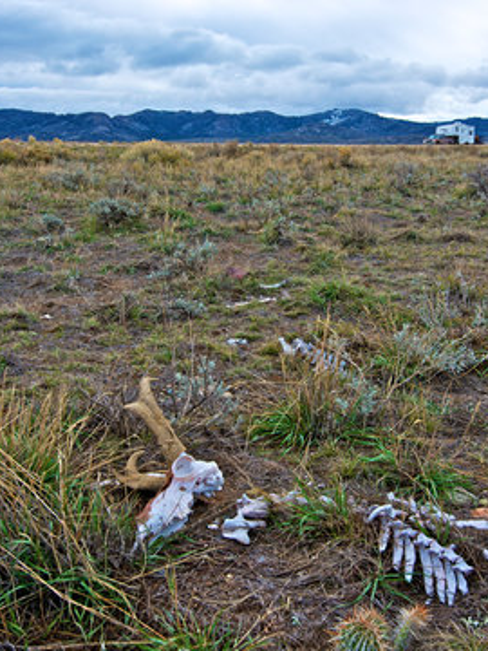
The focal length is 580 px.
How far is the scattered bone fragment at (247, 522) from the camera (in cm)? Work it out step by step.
Edges: (262, 497), (231, 540)
Physical span ≈ 21.7 cm
Span in the image = √((262 - 231)² + (540 - 497)²) = 53 px
Depth = focal length · physical span / span in the image = 580 · 21.7 / 53 = 237.5 cm
